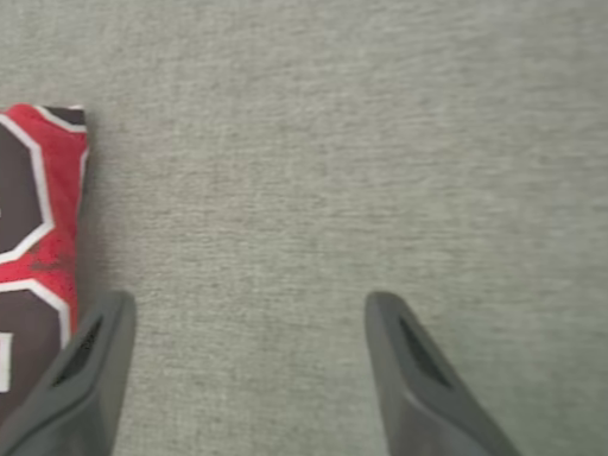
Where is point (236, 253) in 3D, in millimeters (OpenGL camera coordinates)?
(-18, -7, -152)

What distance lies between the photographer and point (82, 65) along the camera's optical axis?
0.608 ft

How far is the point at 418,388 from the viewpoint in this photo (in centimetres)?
8.6

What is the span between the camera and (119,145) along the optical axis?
171 millimetres

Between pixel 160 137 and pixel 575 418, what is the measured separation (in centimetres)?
12.7

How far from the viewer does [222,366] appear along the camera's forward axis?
0.14 metres

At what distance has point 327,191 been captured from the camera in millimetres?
150

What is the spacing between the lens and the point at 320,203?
0.491 ft

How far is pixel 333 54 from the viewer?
161 millimetres

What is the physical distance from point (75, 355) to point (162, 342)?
66 millimetres

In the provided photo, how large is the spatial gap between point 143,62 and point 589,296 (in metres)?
0.14

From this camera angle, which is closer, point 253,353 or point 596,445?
point 596,445

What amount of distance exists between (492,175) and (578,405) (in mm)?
54

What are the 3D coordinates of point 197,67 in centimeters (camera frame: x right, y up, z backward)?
(-3.1, 4.7, -17.2)

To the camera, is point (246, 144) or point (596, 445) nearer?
point (596, 445)

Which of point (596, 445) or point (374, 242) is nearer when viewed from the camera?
point (596, 445)

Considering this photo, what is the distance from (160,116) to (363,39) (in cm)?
6.1

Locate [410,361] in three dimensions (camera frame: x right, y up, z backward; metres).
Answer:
(0.017, -0.021, -0.091)

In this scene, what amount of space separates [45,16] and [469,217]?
0.515 feet

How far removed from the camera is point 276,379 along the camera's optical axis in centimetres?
14.1

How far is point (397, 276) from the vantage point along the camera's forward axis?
0.14 meters
